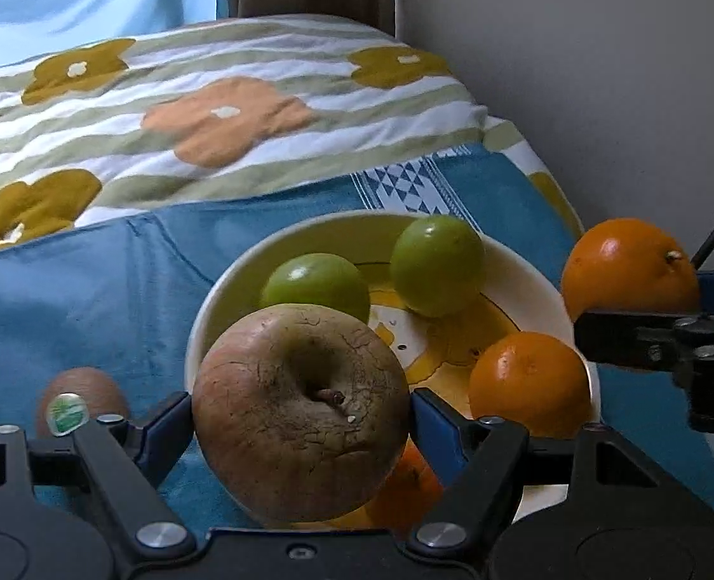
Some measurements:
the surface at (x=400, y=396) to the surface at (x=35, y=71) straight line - 119.1 cm
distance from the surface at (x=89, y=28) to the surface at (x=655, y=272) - 156.4 cm
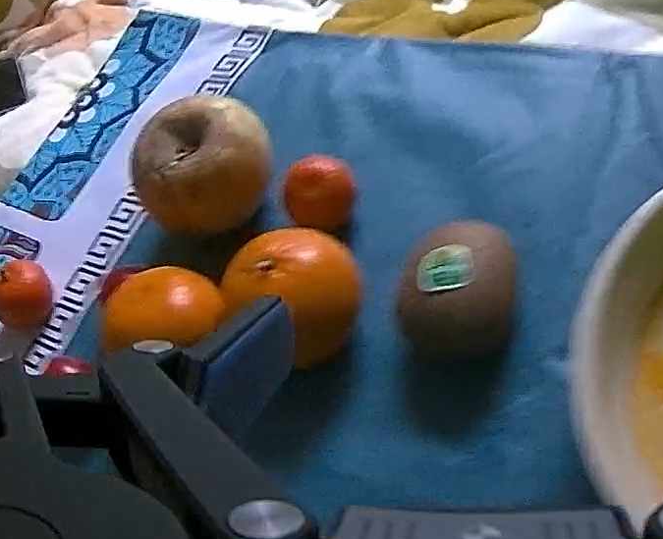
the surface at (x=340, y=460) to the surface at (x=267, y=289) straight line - 7.6 cm
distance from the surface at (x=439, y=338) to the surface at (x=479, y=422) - 3.8 cm
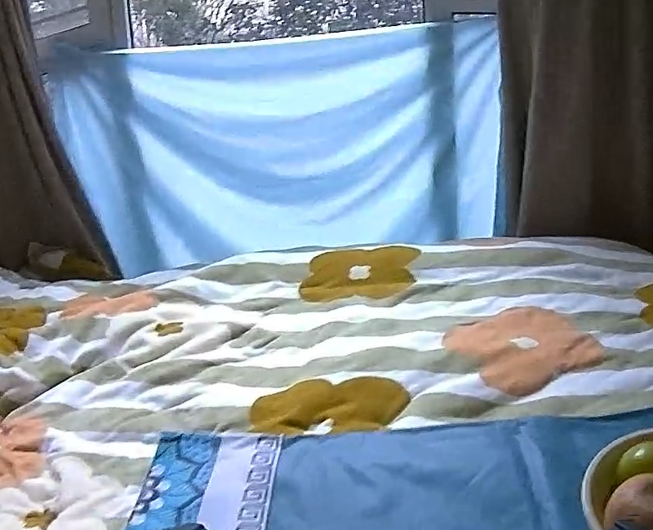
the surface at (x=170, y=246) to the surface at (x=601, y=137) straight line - 130.0 cm
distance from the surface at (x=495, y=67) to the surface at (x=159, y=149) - 99.9 cm
